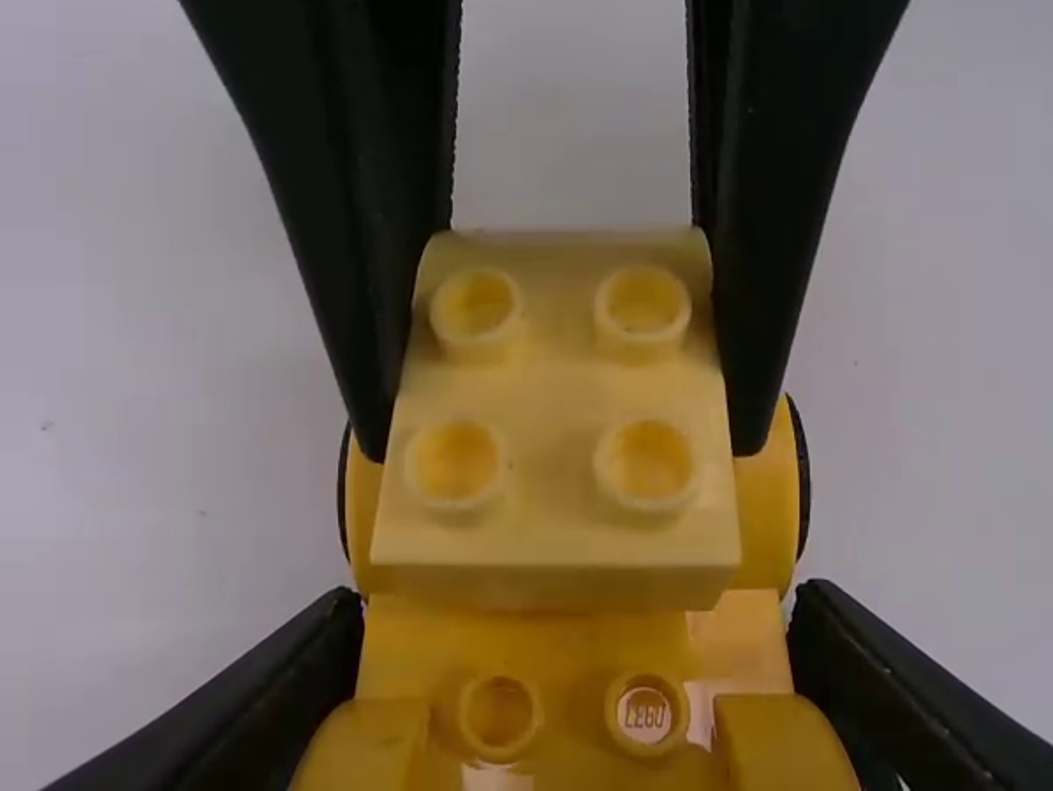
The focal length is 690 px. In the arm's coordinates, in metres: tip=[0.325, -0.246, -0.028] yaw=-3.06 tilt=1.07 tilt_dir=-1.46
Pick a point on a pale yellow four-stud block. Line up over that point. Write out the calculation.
Pale yellow four-stud block: at (555, 494)
Where the gripper would land: (582, 624)
Offset right in the picture ≈ 0.000 m
Offset up in the picture ≈ 0.001 m
Picture right, in the arm's axes = (cos(yaw), sin(yaw)) = (cos(-3.06), sin(-3.06)) = (-0.997, -0.082)
Picture up, in the arm's axes = (-sin(yaw), cos(yaw)) = (0.082, -0.997)
Move = offset right · picture right + offset up · picture up = 0.000 · (-0.997, -0.082) + 0.001 · (0.082, -0.997) = (0.000, -0.001) m
Target = tip + move = (0.325, -0.246) + (0.000, -0.001) = (0.325, -0.247) m
Length of the move = √(0.000² + (-0.001)²) = 0.001 m
Lined up already (within 0.02 m)? 0.001 < 0.02, so yes
